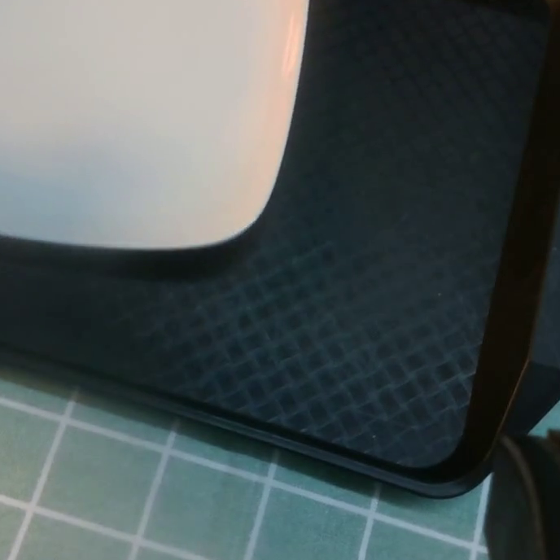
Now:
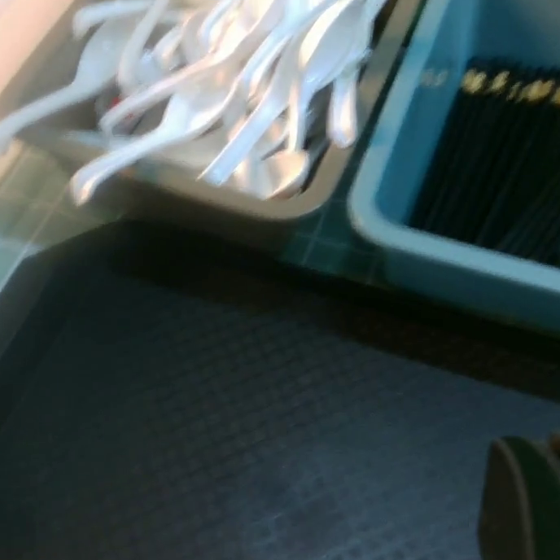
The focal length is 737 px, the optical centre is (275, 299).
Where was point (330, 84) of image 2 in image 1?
out of view
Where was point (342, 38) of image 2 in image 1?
out of view
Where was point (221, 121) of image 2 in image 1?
out of view
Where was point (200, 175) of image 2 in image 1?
out of view
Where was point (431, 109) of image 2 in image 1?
out of view
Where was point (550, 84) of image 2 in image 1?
out of view
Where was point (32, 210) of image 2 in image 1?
out of view
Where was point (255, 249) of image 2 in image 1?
out of view
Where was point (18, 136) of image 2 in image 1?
out of view
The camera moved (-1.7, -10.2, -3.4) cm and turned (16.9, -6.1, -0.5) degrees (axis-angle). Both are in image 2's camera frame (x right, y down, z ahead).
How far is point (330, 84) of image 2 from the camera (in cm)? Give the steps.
Match in image 1: out of view, so can't triangulate
Depth ≈ 49.4 cm
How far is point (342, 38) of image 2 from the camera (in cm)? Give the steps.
Match in image 1: out of view, so can't triangulate
Depth ≈ 48.5 cm
